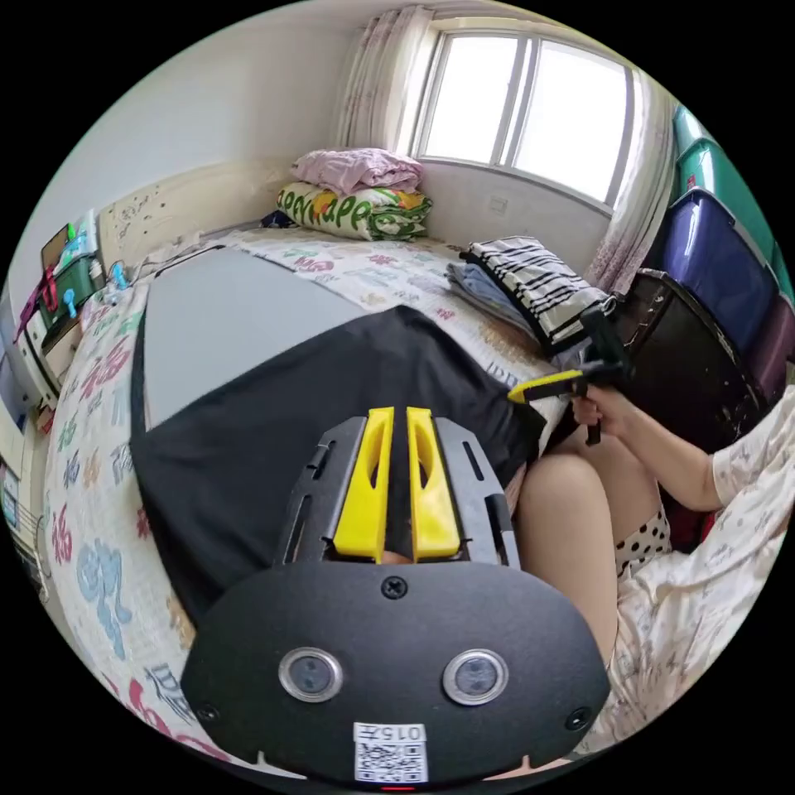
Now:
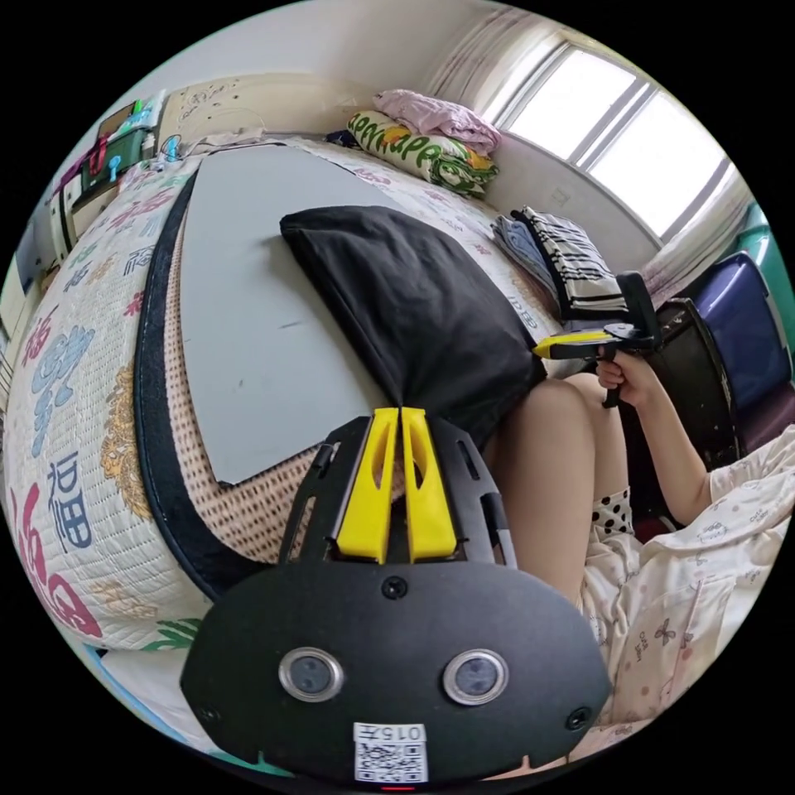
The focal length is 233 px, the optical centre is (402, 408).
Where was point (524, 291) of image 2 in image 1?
[500, 344]
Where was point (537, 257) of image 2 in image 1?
[502, 298]
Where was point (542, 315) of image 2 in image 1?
[525, 365]
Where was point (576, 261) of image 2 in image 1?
[542, 285]
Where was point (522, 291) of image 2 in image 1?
[497, 346]
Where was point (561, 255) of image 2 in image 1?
[525, 287]
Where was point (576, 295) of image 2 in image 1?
[554, 327]
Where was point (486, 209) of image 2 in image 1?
[434, 247]
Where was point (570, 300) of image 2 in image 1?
[549, 336]
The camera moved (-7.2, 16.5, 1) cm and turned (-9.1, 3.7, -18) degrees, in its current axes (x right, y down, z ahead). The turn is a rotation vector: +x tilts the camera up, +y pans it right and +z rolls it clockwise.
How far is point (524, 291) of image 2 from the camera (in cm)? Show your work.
In image 1: (500, 344)
Lens distortion: too large to triangulate
Estimated depth ≈ 58.5 cm
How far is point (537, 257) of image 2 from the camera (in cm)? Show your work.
In image 1: (502, 298)
Lens distortion: too large to triangulate
Estimated depth ≈ 60.1 cm
